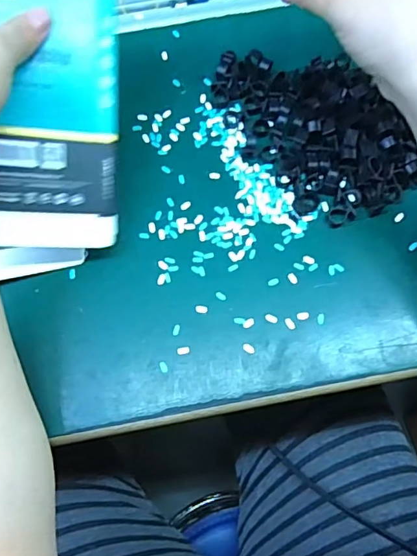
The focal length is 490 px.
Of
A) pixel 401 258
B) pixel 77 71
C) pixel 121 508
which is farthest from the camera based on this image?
pixel 121 508

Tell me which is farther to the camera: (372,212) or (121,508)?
(121,508)

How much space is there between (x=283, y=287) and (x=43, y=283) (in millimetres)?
161

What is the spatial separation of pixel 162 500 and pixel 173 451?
0.421 feet

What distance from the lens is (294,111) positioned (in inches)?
14.14

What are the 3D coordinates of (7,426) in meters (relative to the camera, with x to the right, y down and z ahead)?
(-0.104, 0.077, 0.243)

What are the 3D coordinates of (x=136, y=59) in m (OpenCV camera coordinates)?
(-0.057, -0.170, 0.382)

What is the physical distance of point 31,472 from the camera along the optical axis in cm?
25.5

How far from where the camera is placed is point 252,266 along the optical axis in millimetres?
332

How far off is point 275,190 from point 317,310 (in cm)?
9.0

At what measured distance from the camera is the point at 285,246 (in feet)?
1.109

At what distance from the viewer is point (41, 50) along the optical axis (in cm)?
28.5

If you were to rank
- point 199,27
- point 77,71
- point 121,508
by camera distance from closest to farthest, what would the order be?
point 77,71
point 199,27
point 121,508

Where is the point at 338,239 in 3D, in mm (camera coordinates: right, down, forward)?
(88, -26, 342)

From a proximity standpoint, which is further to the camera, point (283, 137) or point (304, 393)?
point (283, 137)

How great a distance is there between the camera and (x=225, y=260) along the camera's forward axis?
33.3 cm

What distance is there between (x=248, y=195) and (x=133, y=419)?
0.171 m

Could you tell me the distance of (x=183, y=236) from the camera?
33.7cm

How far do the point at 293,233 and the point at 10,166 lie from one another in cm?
18.8

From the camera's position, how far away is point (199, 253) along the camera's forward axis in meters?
0.333

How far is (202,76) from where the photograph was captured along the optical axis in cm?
37.9

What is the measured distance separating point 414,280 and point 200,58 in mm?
229

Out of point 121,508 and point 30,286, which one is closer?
point 30,286
